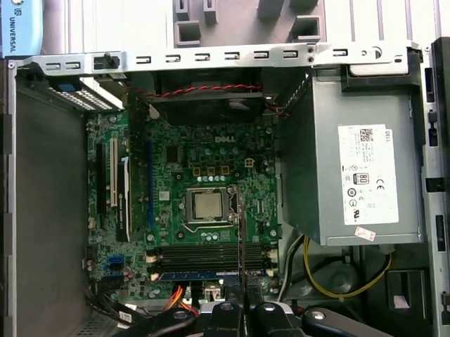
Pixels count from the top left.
How wide is the big white rating label from the gripper's point of view (centimetres)? Answer: That'd be about 4.1 cm.
How far from the camera would you say the big white rating label is (centimetres)? Answer: Close to 21.7 cm.
What would a ruler say the big white rating label is, lengthwise (centimetres)? Answer: 7.7 cm, roughly.
What distance is the white tag at 363,233 from the camera at (centimetres)? Answer: Looks like 21.4 cm.
